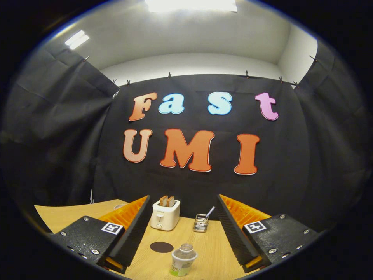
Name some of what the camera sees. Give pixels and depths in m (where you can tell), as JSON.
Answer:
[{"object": "small clear bottle", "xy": [183, 260]}, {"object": "wooden table", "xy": [212, 249]}, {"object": "white toaster", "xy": [165, 214], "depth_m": 0.510}, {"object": "small wire basket", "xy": [201, 223]}, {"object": "dark round coaster", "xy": [161, 247]}]

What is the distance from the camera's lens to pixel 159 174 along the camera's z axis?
868 mm

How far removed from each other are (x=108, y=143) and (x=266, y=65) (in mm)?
3028

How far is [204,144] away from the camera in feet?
2.75

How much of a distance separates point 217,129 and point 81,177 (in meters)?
1.35

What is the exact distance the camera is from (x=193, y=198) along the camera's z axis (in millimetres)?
751

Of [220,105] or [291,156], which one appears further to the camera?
[220,105]

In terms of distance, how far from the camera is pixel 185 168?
82.8 cm

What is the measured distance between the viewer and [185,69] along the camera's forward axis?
192.0cm

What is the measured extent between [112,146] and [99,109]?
0.56 metres

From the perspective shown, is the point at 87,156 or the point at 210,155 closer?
the point at 210,155

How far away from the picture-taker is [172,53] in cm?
214.6

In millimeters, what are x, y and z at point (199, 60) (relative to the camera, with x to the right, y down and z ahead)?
(246, -1748, 1981)

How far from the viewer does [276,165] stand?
678 mm

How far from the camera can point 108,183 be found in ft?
3.22

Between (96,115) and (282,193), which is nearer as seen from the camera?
(282,193)

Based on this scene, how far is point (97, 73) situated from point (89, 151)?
105.9 cm

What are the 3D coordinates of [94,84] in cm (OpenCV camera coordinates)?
(-106.8, -76.9, 105.2)
